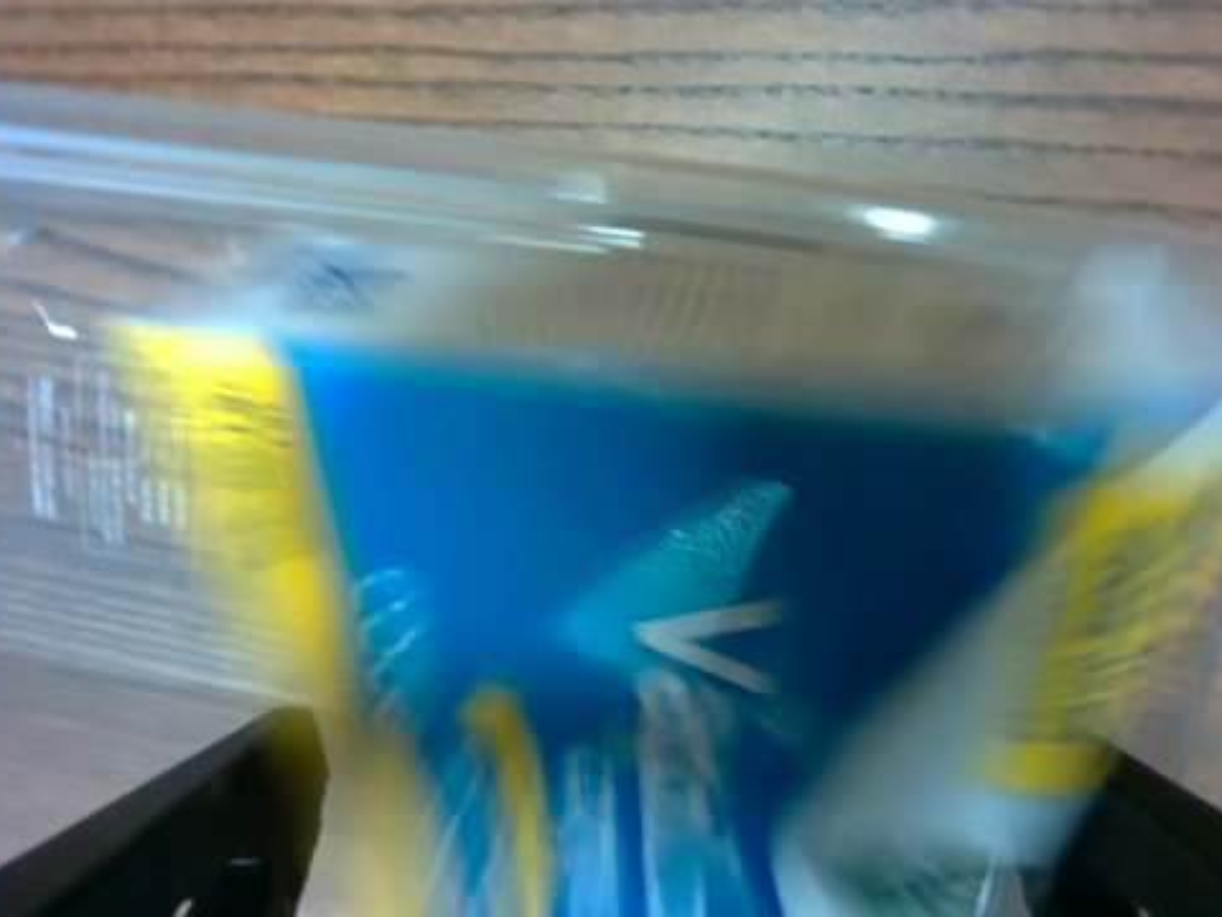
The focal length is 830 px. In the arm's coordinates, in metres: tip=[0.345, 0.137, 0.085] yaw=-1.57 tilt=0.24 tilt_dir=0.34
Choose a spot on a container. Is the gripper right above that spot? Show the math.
Container: pixel (62, 212)
Where the gripper would land: (687, 525)
Offset right in the image ≈ -0.145 m
Offset up in the image ≈ 0.069 m
Image right, in the arm's axes = (cos(yaw), sin(yaw)) = (cos(-1.57), sin(-1.57)) = (0.001, -1.000)
Image up, in the arm's axes = (-sin(yaw), cos(yaw)) = (1.000, 0.001)
Move = offset right × image right + offset up × image up = -0.145 × (0.001, -1.000) + 0.069 × (1.000, 0.001) = (0.069, 0.145) m
New position = tip + move = (0.345, 0.137) + (0.069, 0.145) = (0.414, 0.282) m
Length of the move = √(0.069² + 0.145²) = 0.161 m
Lined up (within 0.02 m)? 0.161 ≥ 0.02, so no
